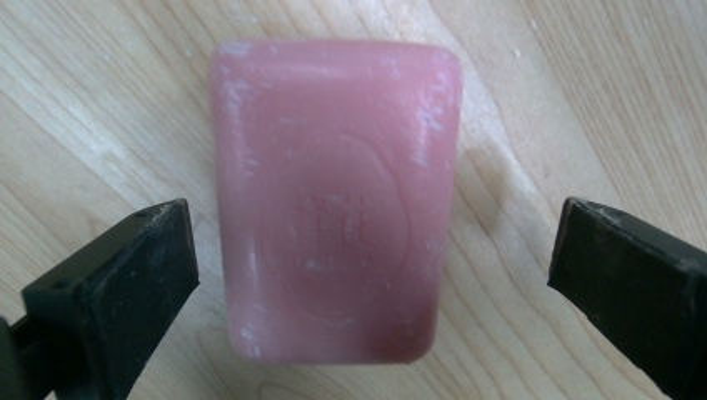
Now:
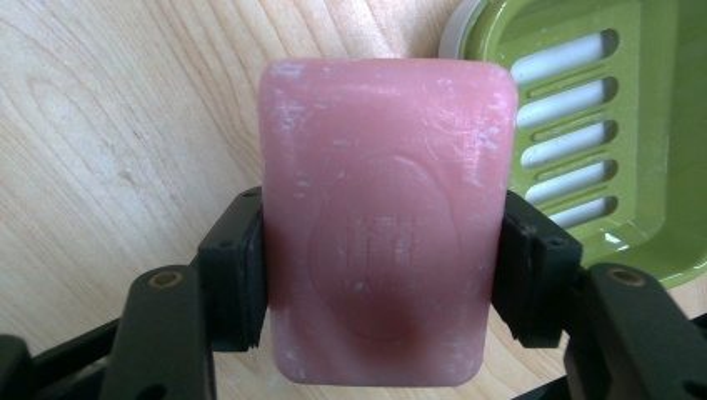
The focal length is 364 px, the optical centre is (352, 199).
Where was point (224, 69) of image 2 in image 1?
[474, 383]
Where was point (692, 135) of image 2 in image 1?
out of view
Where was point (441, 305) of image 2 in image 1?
moved
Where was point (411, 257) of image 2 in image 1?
moved
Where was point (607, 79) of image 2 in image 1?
out of view
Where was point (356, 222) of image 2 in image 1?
moved
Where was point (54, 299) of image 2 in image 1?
out of view
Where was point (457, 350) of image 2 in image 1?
moved
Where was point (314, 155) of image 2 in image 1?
moved
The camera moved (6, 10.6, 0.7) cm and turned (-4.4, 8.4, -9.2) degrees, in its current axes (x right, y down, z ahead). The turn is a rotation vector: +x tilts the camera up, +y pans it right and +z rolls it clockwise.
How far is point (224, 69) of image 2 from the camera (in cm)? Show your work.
In image 1: (474, 383)
Lens distortion: small
Corrected for the turn = (474, 383) rotated by (4.4, -8.4, 9.2) degrees = (388, 356)
Disparity in y = 356 − 69 = 287 px
Pixels from centre = 356 − 199 = 157 px
Depth = (focal length × move down − pixels from centre × move ahead) ÷ disparity = (364 × 10.6 − 157 × 0.7) ÷ 287 = (3858.4 − 109.9) ÷ 287 = 3748.5 ÷ 287 = 13.1 cm
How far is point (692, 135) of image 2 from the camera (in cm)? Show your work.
In image 1: out of view, so can't triangulate
Depth ≈ 13.7 cm
